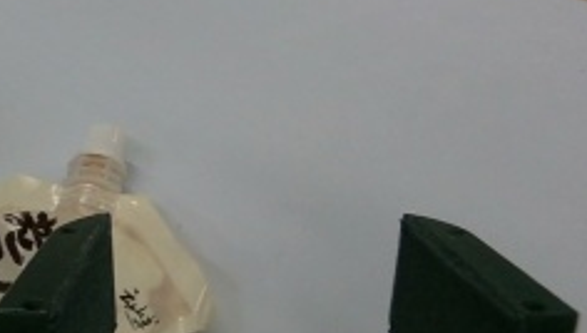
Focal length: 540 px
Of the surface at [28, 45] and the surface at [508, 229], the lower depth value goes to the surface at [508, 229].
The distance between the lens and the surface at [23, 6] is 28.1 cm.
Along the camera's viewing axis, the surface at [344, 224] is 20.3 cm out.
